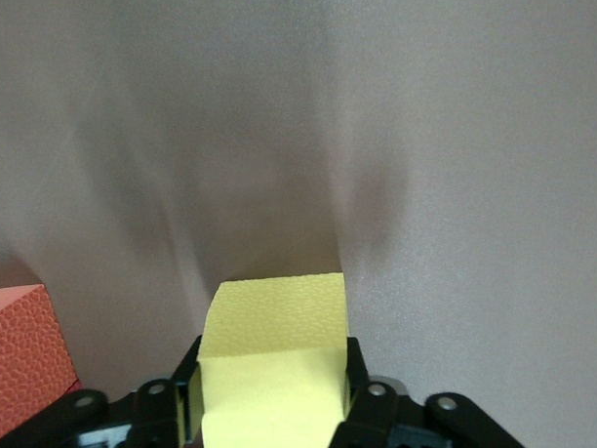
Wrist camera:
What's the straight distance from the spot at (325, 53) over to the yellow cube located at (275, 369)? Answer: approximately 123 millimeters
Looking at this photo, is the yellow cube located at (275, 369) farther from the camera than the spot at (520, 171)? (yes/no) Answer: no
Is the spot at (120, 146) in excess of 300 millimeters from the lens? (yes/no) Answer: no
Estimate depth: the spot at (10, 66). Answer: approximately 165 millimeters
